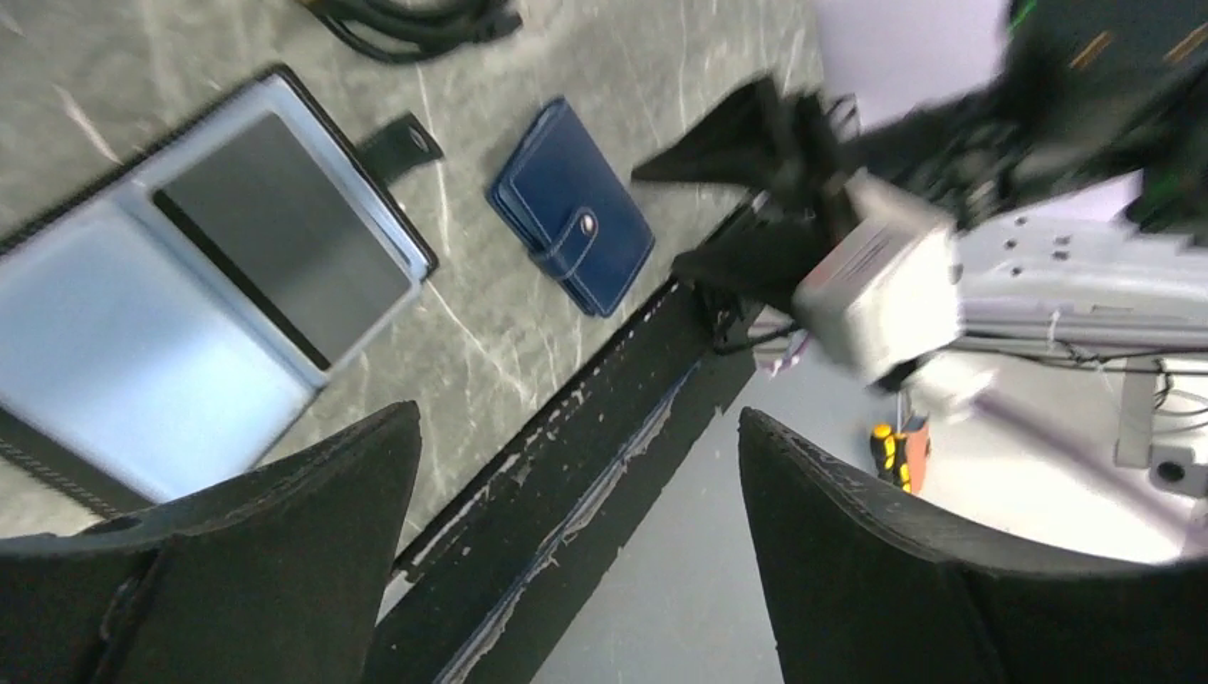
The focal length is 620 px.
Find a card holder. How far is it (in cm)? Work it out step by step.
Pixel: (560, 198)
Endpoints: (521, 142), (629, 288)
Size in the image = √((629 − 521)² + (288 − 142)²) = 182 px
Physical size ≈ 10.5 cm
Distance from the camera = focal length × physical size / size in the image = 620 × 10.5 / 182 = 35.8 cm
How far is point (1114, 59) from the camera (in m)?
0.177
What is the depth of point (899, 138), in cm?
25.6
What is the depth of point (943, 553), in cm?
6.5
